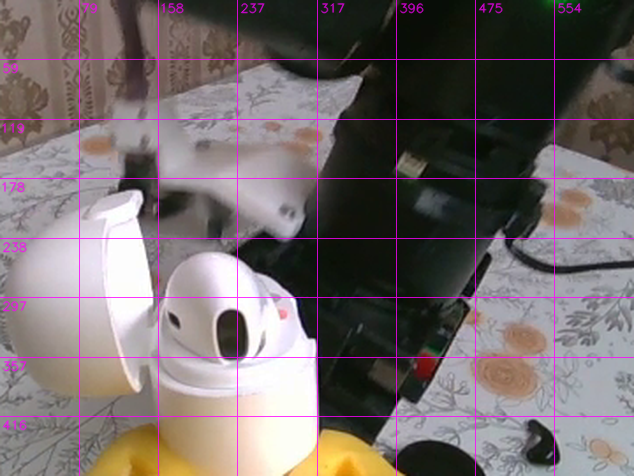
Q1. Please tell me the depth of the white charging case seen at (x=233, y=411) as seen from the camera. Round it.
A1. approximately 3 inches

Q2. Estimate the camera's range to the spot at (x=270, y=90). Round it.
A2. approximately 31 inches

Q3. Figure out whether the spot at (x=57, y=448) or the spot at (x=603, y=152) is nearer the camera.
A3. the spot at (x=57, y=448)

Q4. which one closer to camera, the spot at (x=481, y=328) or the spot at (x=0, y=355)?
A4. the spot at (x=0, y=355)

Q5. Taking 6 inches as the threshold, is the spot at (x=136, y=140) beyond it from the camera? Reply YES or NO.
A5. YES

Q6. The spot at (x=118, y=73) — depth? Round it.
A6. approximately 28 inches

